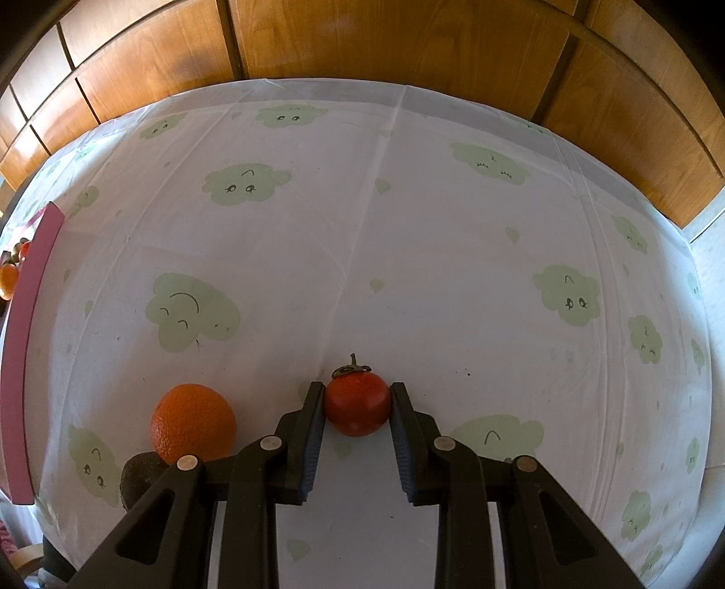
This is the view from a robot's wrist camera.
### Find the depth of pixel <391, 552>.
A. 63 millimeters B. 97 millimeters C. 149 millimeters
B

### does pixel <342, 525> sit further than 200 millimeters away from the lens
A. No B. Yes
A

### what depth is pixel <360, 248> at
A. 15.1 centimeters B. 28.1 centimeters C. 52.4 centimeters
A

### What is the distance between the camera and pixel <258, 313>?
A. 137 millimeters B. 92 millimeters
A

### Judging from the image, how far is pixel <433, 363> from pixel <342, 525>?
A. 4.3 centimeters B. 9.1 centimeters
B

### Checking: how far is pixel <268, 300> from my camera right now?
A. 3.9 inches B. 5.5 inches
B

